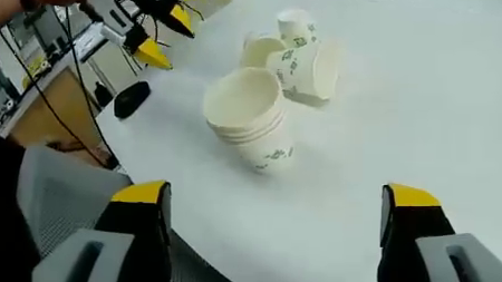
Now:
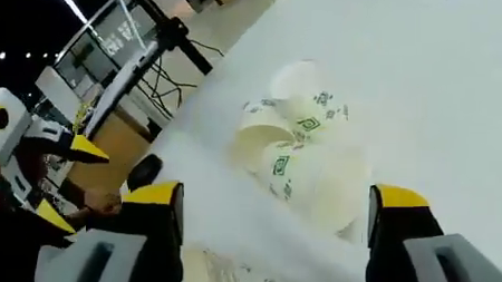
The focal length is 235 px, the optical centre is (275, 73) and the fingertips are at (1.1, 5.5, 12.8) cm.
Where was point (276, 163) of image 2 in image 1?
[283, 55]
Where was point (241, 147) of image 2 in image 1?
[249, 55]
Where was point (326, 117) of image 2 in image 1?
[311, 40]
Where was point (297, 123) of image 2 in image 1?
[293, 40]
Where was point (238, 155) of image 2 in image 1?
[242, 62]
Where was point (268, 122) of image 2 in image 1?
[274, 36]
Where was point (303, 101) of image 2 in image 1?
[300, 26]
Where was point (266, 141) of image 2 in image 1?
[270, 49]
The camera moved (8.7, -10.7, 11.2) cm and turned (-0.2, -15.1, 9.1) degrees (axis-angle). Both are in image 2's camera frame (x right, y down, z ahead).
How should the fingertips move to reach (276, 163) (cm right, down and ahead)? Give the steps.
Match in image 1: (283, 55)
Lens distortion: small
With the camera's turn undone = (283, 55) rotated by (0.2, 15.1, -9.1) degrees = (344, 47)
Shift in y = 47 - 163 = -116 px
Pixels from centre = 47 - 73 = -26 px
Depth = (focal length * move down - pixels from centre * move ahead) / shift = (235 * (-10.7) - (-26) * 11.2) / (-116) = (-2514.5 - (-291.2)) / (-116) = -2223.3 / (-116) = 19.2 cm
Right of the camera ~ 0.1 cm
Down from the camera ~ 7.7 cm
Offset = (right, down, depth) - fingertips = (0.1, 7.7, 19.2) - (1.1, 5.5, 12.8) = (-1.0, 2.2, 6.4) cm
Is that point where the fingertips would close? no
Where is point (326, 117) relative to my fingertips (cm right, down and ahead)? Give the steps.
Match in image 1: (311, 40)
Lens distortion: small
With the camera's turn undone = (311, 40) rotated by (0.2, 15.1, -9.1) degrees = (372, 26)
Shift in y = 26 - 117 = -91 px
Pixels from centre = 26 - 73 = -47 px
Depth = (focal length * move down - pixels from centre * move ahead) / shift = (235 * (-10.7) - (-47) * 11.2) / (-91) = (-2514.5 - (-526.4)) / (-91) = -1988.1 / (-91) = 21.8 cm
Right of the camera ~ 4.9 cm
Down from the camera ~ 4.2 cm
Offset = (right, down, depth) - fingertips = (4.9, 4.2, 21.8) - (1.1, 5.5, 12.8) = (3.8, -1.3, 9.0) cm
Is that point where the fingertips would close? no
